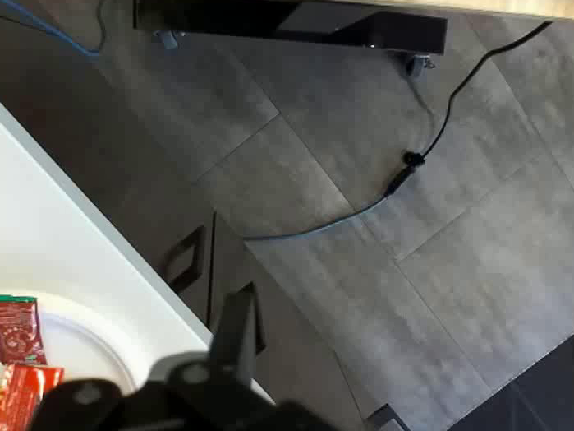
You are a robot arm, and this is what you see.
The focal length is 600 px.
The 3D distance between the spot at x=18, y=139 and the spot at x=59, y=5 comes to ninety centimetres.
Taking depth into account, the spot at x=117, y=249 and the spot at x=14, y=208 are nine centimetres apart.
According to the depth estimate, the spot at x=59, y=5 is one hundred twenty-seven centimetres from the camera.
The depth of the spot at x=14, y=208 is forty-nine centimetres.
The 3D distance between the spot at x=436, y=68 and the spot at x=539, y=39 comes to twenty-four centimetres.
